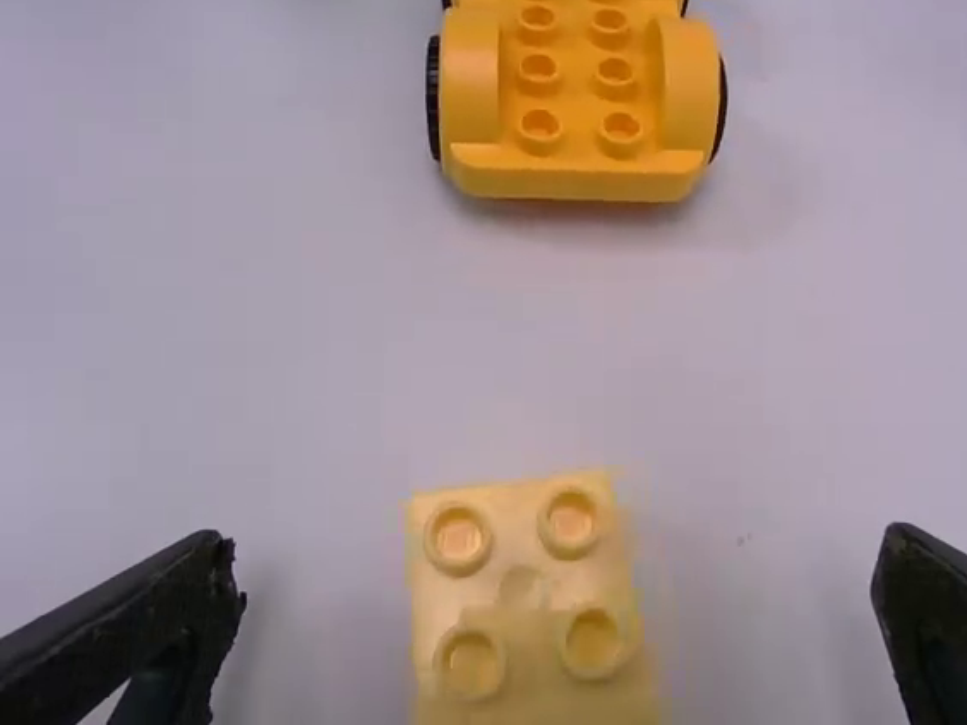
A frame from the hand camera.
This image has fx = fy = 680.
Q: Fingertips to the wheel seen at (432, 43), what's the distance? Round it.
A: 0.10 m
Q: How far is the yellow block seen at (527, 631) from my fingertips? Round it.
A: 0.01 m
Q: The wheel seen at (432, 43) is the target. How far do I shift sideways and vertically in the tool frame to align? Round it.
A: 0.02 m left, 0.06 m up
